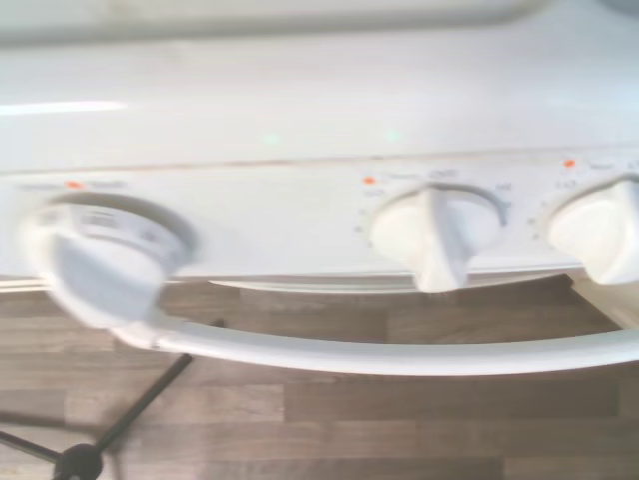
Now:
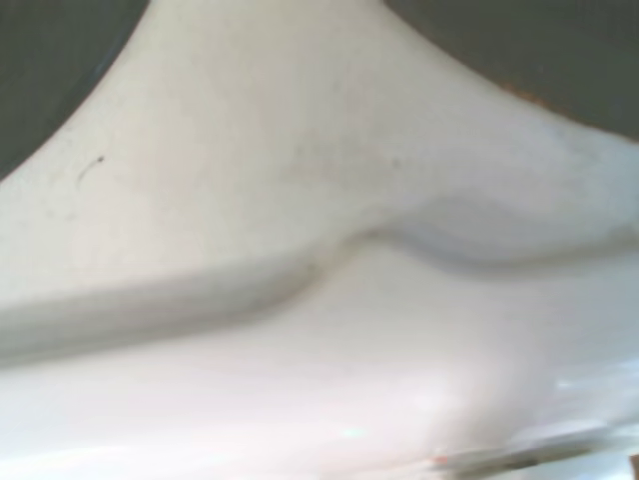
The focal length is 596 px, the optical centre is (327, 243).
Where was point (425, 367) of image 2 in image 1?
[588, 60]
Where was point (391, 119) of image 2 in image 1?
out of view
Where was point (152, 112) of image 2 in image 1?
out of view
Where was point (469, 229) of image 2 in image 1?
out of view
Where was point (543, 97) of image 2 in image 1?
out of view
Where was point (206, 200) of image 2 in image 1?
out of view
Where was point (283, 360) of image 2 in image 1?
[507, 44]
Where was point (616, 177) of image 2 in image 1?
out of view
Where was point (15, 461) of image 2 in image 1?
[347, 85]
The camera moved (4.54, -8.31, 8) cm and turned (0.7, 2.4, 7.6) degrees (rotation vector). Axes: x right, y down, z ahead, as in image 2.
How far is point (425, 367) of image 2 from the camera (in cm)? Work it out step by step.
Same point in image 1: (588, 60)
Lens distortion: small
With the camera's turn undone = (588, 60) rotated by (-0.7, -2.4, -7.6) degrees = (533, 40)
Disparity in y = 40 - 367 = -327 px
Pixels from centre = 40 - 243 = -203 px
Depth = (focal length × move down - pixels from centre × move ahead) / disparity = (596 × (-8.31) - (-203) × 8) / (-327) = (-4952.76 - (-1624)) / (-327) = -3328.76 / (-327) = 10.2 cm
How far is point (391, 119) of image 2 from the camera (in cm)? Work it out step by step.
Same point in image 1: out of view, so can't triangulate
Estimated depth ≈ 11.6 cm
